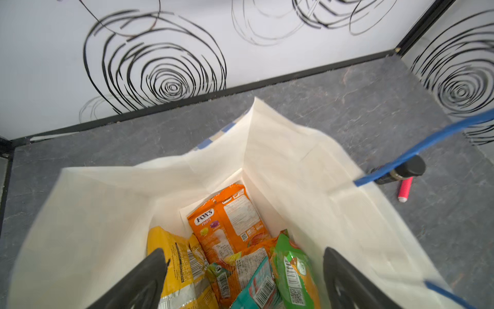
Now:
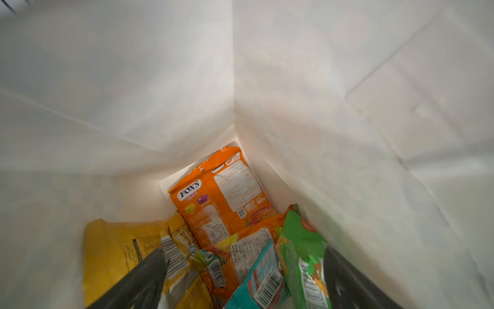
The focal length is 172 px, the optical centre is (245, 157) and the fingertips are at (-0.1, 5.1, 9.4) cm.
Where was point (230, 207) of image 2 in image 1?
[235, 232]
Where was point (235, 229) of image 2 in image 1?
[238, 249]
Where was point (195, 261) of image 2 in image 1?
[208, 272]
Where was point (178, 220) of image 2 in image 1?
[194, 240]
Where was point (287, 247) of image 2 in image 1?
[278, 257]
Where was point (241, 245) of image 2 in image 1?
[243, 261]
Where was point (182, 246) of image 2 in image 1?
[199, 259]
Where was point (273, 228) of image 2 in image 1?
[268, 248]
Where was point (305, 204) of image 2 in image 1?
[291, 227]
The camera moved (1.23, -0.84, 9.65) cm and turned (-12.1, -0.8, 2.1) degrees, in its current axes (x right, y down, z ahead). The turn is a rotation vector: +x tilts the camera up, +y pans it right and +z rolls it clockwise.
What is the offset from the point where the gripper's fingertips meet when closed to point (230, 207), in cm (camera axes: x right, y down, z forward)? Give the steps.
Match in image 1: (235, 232)
Lens distortion: small, but non-square pixels can throw off triangulation
Depth ≈ 26.6 cm
Right of the camera ≈ -2.3 cm
Down from the camera ≈ 7.3 cm
From the fingertips = (right, down, depth) - fingertips = (-2.3, 7.3, 26.6) - (-0.1, 5.1, 9.4) = (-2.2, 2.2, 17.2) cm
Between the fingers? no
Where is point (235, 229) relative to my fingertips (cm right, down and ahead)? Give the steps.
Match in image 1: (238, 249)
Lens distortion: small, but non-square pixels can throw off triangulation
Depth ≈ 25.7 cm
Right of the camera ≈ -1.5 cm
Down from the camera ≈ 10.1 cm
From the fingertips = (right, down, depth) - fingertips = (-1.5, 10.1, 25.7) - (-0.1, 5.1, 9.4) = (-1.4, 5.0, 16.3) cm
Between the fingers? no
